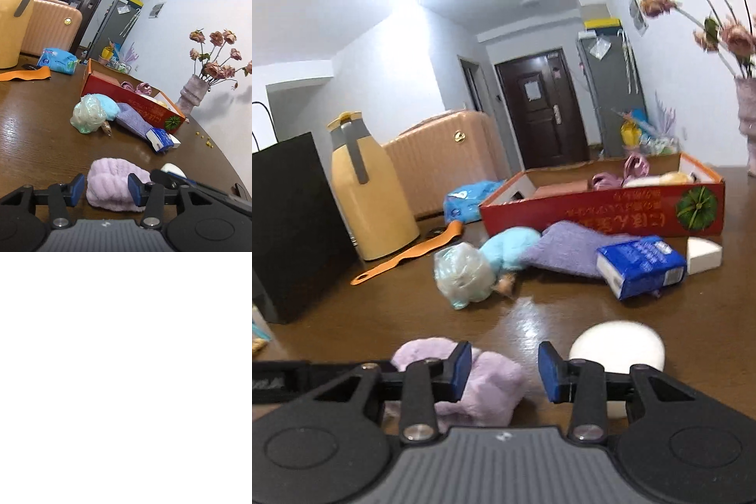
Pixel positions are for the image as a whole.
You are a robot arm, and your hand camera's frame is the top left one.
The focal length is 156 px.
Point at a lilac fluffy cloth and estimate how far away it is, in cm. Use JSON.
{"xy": [118, 185], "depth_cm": 15.5}
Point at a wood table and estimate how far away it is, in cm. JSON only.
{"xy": [3, 129], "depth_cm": 19.7}
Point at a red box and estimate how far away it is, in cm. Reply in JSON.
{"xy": [128, 99], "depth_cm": 38.2}
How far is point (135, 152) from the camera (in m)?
0.303
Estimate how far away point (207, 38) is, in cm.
85.7
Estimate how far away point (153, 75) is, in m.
1.534
